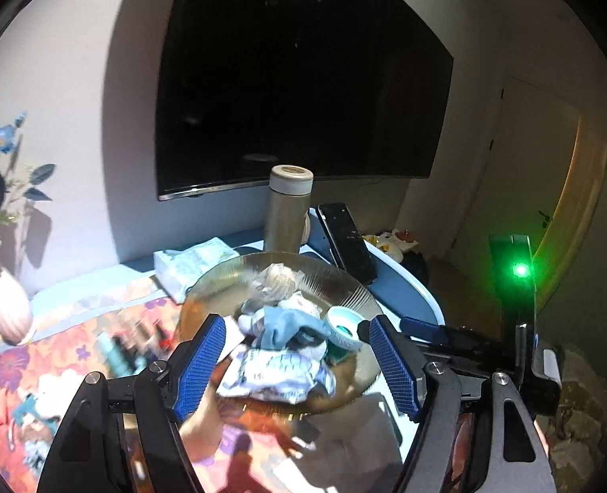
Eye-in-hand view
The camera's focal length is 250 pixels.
Looking at the blue cloth at pixel (286, 326) and the beige flask at pixel (288, 211), the camera sits closer to the blue cloth.
The distance from the camera to the tissue pack at pixel (190, 266) is 35 cm.
From the viewpoint of this photo, the stand at pixel (346, 238) is 43 cm away.
Looking through the camera, the crumpled printed packet at pixel (274, 372) is about 23 cm away.
From the look of it, pixel (201, 208) is 47 cm from the camera.
From the camera's viewpoint, the farther of pixel (226, 443) and pixel (462, 297) is pixel (462, 297).
The distance from pixel (302, 384) to the stand at pixel (346, 238) is 27 cm.
